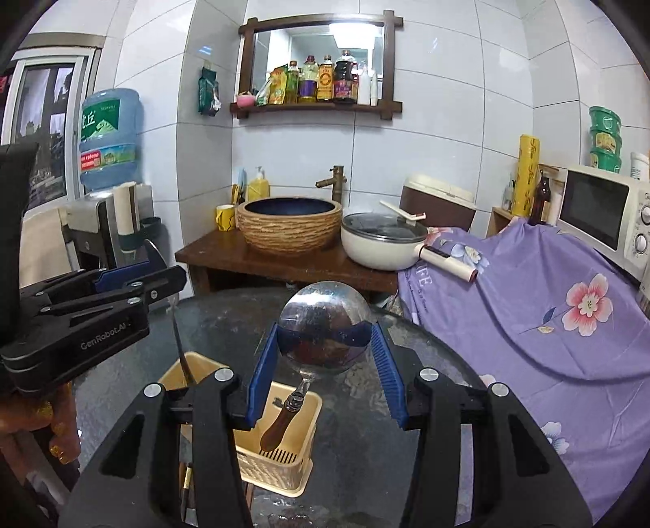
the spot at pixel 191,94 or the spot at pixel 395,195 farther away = spot at pixel 395,195
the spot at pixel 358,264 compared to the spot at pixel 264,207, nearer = spot at pixel 358,264
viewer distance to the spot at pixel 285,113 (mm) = 984
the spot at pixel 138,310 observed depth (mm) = 88
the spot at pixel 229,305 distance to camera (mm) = 556
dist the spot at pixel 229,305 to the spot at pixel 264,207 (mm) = 541
